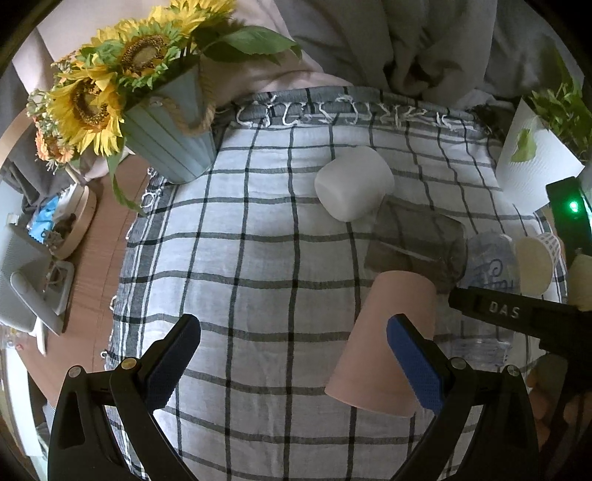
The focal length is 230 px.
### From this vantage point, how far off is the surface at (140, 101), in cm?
I'd estimate 15.0 centimeters.

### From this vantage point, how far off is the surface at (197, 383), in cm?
It's roughly 19.0 centimeters from the lens.

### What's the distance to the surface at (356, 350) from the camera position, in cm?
About 14.4 centimeters.

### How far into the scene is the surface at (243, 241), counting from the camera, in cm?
I'd say 25.3 centimeters.

